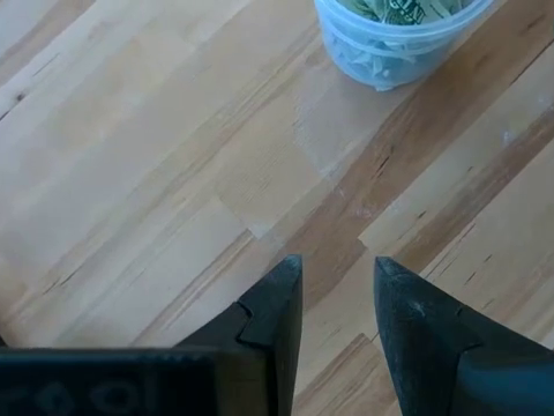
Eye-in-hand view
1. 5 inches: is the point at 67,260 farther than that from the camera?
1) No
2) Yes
2)
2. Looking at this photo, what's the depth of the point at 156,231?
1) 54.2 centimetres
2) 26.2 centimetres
2)
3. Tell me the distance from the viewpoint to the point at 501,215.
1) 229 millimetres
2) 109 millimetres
1)
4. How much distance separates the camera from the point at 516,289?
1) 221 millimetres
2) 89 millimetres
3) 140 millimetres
1)
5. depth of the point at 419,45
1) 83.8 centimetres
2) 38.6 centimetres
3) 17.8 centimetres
3)
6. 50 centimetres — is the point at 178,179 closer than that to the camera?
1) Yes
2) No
1)
